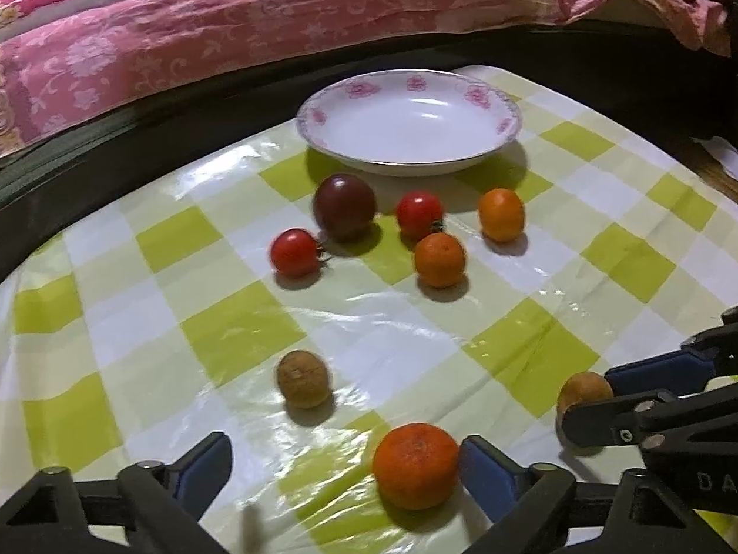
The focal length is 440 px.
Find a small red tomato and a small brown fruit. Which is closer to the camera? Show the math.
Small red tomato: at (421, 210), depth ≈ 25.2 cm
Small brown fruit: at (303, 377), depth ≈ 18.9 cm
Comparison: 18.9 < 25.2
Closer to the camera: small brown fruit
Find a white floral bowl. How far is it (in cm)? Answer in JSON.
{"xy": [404, 123], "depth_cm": 35.2}
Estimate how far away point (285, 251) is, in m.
0.246
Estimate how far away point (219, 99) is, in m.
0.337
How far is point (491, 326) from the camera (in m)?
0.222
